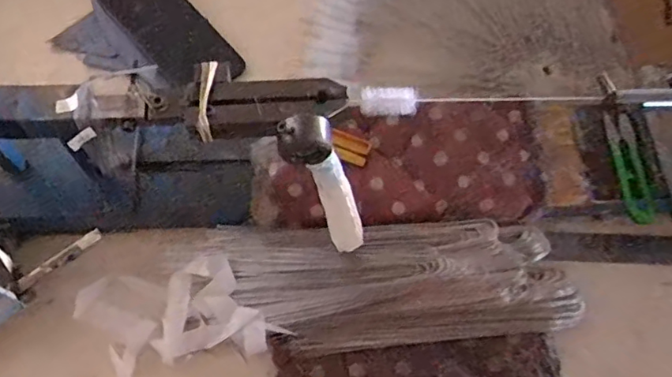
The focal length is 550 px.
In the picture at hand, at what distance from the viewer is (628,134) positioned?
0.53m

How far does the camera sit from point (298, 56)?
57.8 cm

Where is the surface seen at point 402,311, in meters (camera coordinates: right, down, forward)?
(0.056, 0.105, 0.476)

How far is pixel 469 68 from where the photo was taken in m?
0.61

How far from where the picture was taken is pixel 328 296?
47.8 cm

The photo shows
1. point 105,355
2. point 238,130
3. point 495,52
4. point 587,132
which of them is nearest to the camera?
point 238,130

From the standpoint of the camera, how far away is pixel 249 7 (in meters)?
0.61

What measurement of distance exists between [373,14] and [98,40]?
30.0 centimetres

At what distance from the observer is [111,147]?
47.7 centimetres

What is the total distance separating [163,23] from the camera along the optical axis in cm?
57.4

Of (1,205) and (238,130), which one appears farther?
(1,205)

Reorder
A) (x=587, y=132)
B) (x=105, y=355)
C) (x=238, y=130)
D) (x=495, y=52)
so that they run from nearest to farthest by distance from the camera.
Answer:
(x=238, y=130)
(x=105, y=355)
(x=587, y=132)
(x=495, y=52)

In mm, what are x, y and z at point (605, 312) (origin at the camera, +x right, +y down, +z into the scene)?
(243, 113, 519)

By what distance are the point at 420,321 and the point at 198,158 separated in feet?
0.80

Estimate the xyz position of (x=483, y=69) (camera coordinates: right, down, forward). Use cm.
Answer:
(15.8, -12.8, 60.5)

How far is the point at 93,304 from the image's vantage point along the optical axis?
48.3 centimetres

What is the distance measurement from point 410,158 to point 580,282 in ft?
0.64

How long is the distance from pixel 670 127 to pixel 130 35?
1.731 ft

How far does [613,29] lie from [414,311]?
401mm

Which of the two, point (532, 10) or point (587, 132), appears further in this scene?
point (532, 10)

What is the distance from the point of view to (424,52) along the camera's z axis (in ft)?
2.00

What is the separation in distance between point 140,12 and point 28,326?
0.34 metres
